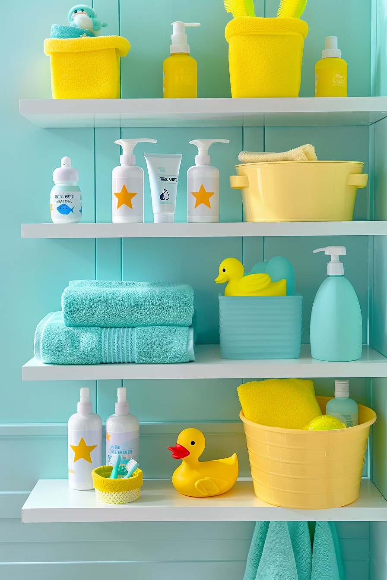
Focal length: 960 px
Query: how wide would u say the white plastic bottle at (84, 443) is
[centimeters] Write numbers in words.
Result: Seven centimetres
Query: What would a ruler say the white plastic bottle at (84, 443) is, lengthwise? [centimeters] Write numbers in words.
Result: Twenty-one centimetres
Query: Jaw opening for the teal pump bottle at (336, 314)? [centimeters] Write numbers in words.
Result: Ten centimetres
